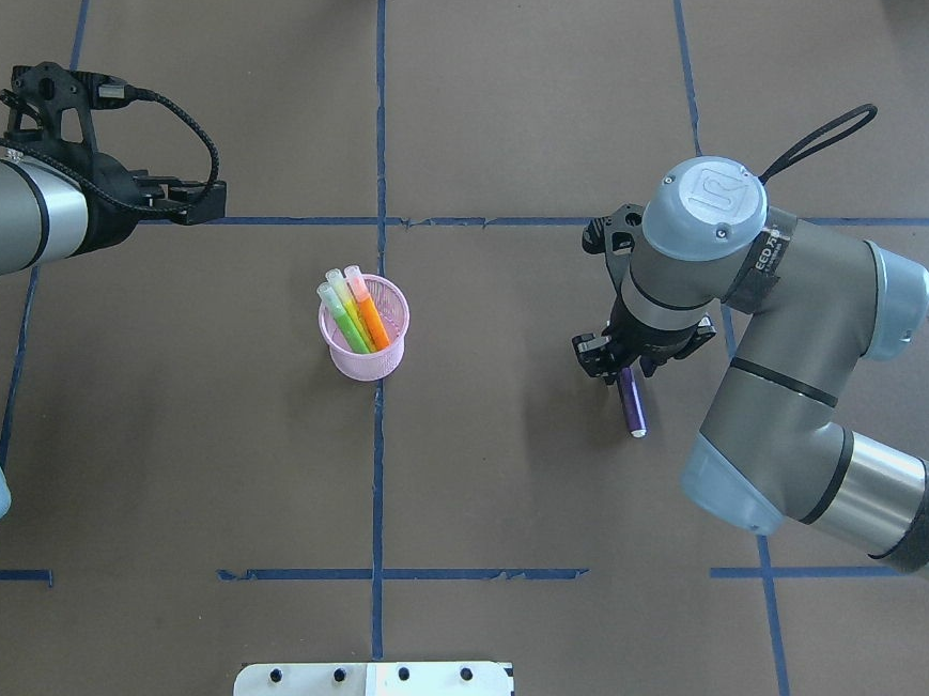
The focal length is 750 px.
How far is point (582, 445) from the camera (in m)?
0.806
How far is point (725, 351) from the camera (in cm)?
84.7
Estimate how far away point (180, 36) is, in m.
0.991
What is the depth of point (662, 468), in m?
0.795
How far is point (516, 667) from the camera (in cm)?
72.8
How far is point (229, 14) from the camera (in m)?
1.011
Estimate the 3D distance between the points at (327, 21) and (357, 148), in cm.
20.3
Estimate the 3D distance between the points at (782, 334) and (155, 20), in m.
0.861
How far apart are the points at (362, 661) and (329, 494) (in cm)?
16.3
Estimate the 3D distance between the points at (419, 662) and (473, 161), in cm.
56.9
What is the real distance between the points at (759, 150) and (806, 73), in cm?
14.6
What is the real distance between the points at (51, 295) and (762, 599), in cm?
83.2
